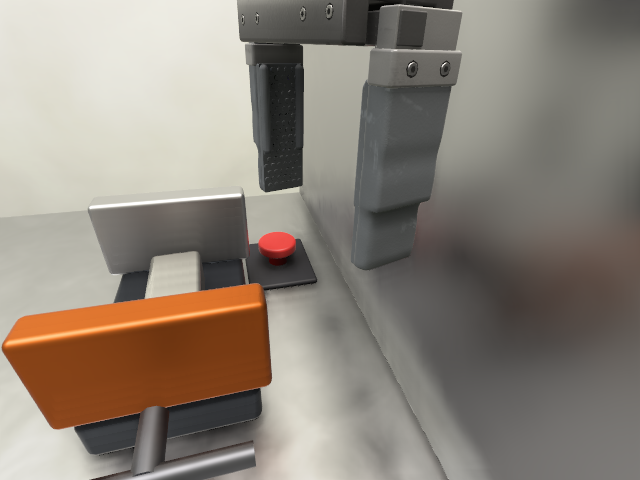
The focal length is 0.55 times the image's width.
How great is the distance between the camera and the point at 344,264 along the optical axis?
47.3cm

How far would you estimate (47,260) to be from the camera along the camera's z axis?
1.674 ft

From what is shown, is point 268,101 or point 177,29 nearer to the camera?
point 268,101

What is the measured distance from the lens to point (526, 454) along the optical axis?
0.19 m

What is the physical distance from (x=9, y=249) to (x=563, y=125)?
2.241 feet

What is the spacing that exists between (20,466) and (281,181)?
0.994 ft

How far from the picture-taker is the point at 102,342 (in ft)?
0.74

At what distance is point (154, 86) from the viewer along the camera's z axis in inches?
33.96

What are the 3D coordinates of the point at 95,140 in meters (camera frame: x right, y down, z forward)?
(-0.559, -0.248, 0.889)

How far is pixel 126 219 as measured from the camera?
379mm

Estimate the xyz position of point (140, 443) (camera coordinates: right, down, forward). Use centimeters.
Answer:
(-10.4, 11.8, 20.8)

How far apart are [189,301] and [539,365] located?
21.1 centimetres

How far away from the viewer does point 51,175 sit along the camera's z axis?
904 mm

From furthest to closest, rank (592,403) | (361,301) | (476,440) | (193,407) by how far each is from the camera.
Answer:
(361,301)
(193,407)
(476,440)
(592,403)

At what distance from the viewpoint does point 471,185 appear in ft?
0.68

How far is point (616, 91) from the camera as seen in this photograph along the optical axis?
127 mm

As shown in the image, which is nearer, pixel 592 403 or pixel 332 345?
pixel 592 403

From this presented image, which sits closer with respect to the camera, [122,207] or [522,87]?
[522,87]

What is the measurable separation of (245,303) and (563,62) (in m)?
0.21

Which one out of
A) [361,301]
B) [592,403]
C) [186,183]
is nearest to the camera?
[592,403]

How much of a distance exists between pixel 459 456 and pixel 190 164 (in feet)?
3.04

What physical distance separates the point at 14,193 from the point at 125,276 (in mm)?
753

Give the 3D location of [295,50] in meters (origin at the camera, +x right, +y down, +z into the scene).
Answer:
(-0.014, -0.108, 0.204)
